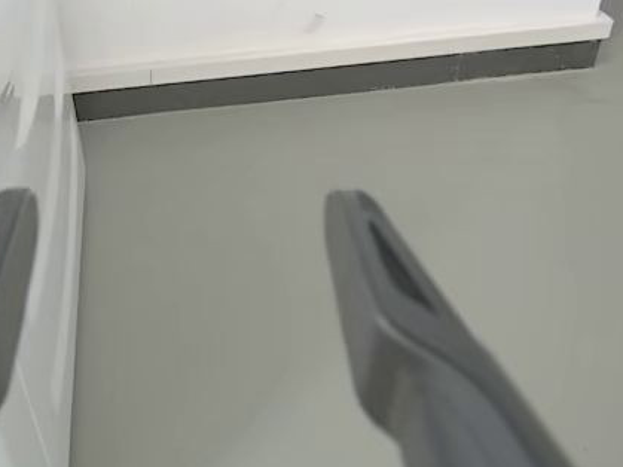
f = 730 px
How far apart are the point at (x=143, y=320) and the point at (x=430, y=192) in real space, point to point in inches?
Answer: 13.8 inches
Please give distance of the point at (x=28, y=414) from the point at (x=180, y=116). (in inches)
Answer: 22.5 inches
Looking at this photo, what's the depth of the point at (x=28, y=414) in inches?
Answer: 17.4 inches
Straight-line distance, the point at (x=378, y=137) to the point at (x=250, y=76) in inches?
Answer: 7.0 inches
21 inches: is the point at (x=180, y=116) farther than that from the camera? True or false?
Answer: True
